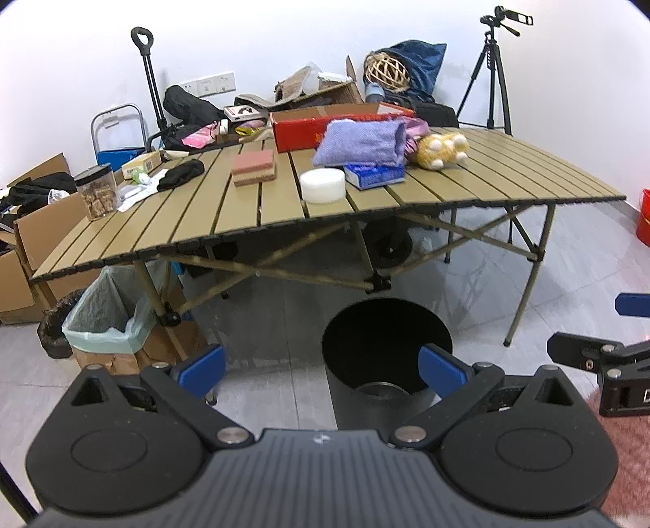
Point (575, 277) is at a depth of 36.2 inches.
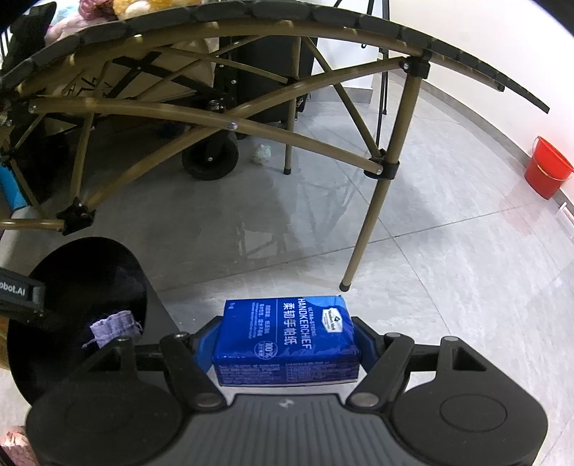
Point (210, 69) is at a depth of 21.4 inches.
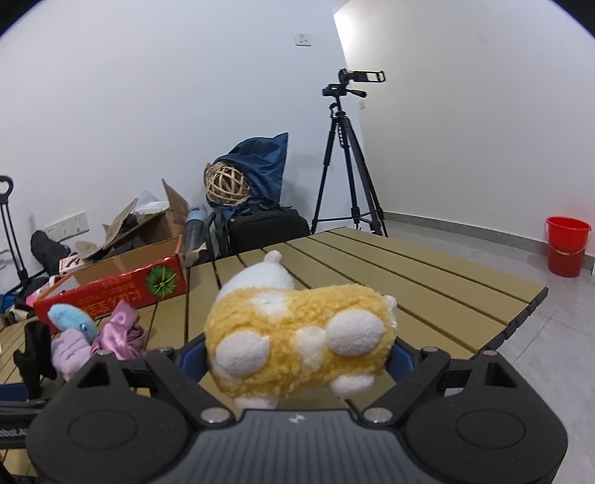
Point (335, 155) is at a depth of 50.9 inches.
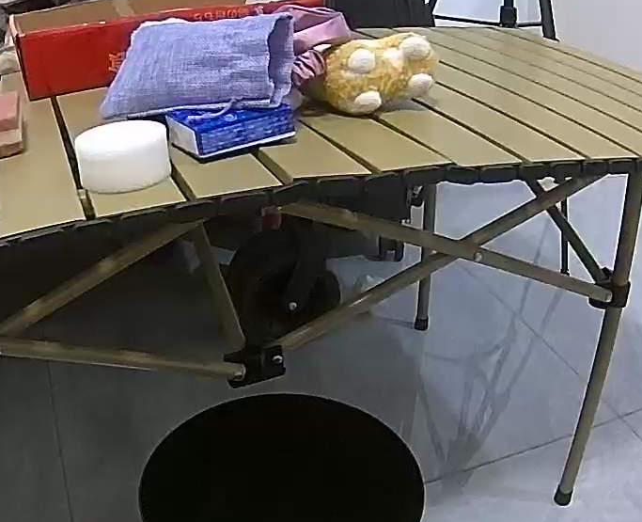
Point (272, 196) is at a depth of 16.4 inches.
